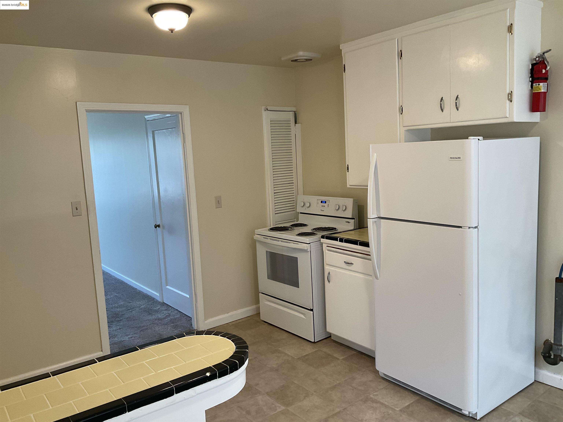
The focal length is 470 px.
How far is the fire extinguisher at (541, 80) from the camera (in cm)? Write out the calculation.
Edges: (541, 52), (536, 112)
Actual size ≈ 37.1 cm
Size in the image = sqrt((541 - 536)^2 + (112 - 52)^2) = 60 px
Depth = focal length * actual size / size in the image = 470 * 37.1 / 60 = 290.6 cm
